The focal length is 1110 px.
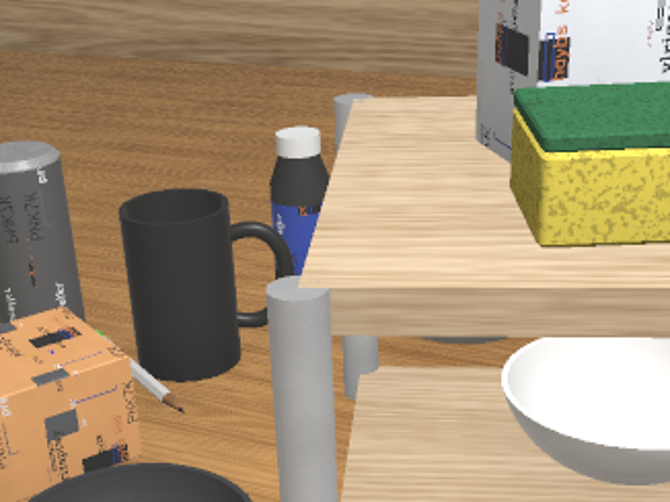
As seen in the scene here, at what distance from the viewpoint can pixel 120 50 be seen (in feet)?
5.126

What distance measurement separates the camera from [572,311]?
0.358 metres

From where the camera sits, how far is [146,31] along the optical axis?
5.033 feet

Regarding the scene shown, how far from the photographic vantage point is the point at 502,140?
18.90 inches
